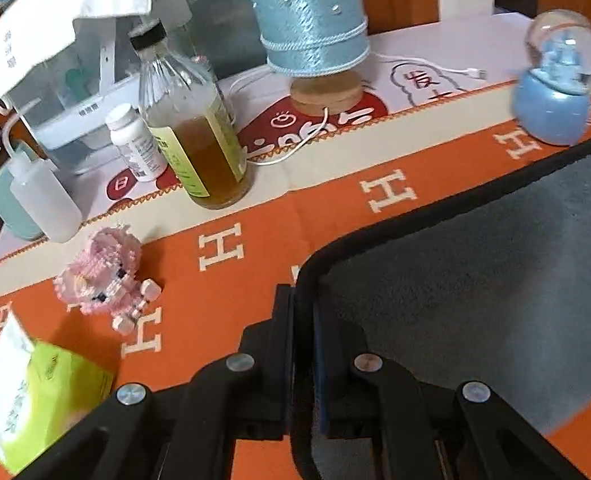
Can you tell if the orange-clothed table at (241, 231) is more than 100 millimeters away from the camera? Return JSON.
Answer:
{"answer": true}
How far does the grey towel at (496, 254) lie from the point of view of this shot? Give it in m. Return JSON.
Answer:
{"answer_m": 0.150}
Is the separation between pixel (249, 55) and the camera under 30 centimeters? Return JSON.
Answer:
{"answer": false}
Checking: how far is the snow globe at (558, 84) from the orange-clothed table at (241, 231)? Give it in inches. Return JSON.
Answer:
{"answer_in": 14.6}
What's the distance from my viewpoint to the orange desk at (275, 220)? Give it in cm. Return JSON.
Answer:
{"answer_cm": 33.9}
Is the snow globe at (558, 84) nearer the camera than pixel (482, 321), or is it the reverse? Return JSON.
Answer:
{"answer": "pixel (482, 321)"}
